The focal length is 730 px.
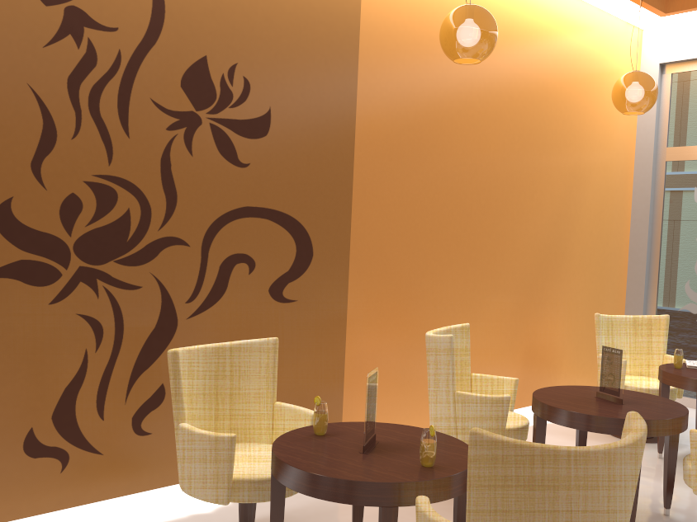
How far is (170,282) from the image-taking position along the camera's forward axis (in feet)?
13.6

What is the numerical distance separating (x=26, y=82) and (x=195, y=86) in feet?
3.03

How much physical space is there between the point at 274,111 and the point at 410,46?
1.35m

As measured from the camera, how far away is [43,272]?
366 cm

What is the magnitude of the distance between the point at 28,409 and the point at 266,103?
2.19 metres

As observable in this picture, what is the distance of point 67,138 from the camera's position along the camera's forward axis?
3706 mm

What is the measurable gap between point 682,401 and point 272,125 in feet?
17.4

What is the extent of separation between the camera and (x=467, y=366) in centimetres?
498

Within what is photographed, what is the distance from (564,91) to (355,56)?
103 inches

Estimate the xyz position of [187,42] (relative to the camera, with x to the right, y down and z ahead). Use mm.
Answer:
(-901, -1222, 4124)

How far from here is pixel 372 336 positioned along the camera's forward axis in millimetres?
5232

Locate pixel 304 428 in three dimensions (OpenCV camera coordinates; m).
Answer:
(-0.21, 0.78, 3.40)

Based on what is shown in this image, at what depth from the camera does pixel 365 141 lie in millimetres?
5080

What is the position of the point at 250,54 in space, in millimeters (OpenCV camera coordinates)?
(-585, -1235, 4410)

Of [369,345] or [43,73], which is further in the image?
[369,345]

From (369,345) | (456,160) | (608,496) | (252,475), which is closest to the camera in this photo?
(608,496)

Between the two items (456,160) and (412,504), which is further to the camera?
(456,160)

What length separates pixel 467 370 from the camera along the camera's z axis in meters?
4.98

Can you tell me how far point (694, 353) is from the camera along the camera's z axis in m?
7.30

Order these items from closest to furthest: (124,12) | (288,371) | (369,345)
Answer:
(124,12), (288,371), (369,345)

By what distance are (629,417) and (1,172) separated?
2.96 meters

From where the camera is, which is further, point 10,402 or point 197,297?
point 197,297

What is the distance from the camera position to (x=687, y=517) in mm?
4303
